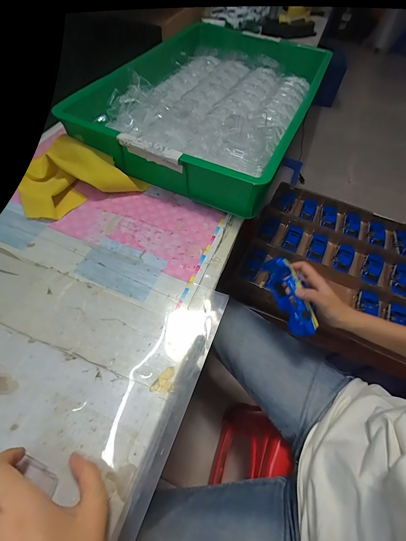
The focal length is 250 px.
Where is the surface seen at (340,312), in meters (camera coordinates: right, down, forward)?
(0.210, 0.065, 0.383)

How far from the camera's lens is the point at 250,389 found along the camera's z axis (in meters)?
0.504

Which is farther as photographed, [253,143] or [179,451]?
[179,451]

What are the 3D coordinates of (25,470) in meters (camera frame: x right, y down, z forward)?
(-0.159, 0.180, 0.226)

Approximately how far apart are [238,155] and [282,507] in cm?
56.0

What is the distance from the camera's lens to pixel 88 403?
0.258 m

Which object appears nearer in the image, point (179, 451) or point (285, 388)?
point (285, 388)

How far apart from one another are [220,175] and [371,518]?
43.7 cm

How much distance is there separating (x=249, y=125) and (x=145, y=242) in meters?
0.275

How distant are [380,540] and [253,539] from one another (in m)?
0.177

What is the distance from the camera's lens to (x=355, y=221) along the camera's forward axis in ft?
2.889

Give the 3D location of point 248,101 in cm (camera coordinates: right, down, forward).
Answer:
(9.8, -36.4, 53.8)

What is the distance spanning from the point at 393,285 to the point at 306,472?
0.619 metres

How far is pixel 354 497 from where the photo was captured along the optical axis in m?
0.296

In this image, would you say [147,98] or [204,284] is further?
[147,98]

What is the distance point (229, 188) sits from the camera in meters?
0.358

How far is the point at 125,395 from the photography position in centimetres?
26.4

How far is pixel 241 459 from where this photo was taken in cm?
70.4

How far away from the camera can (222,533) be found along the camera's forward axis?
36.1 cm

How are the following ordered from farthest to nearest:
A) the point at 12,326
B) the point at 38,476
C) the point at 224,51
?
the point at 224,51, the point at 12,326, the point at 38,476

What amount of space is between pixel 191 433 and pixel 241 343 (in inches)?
22.54

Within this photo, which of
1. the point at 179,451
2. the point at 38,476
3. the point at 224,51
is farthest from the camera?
the point at 179,451

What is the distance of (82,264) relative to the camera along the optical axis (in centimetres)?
34.3
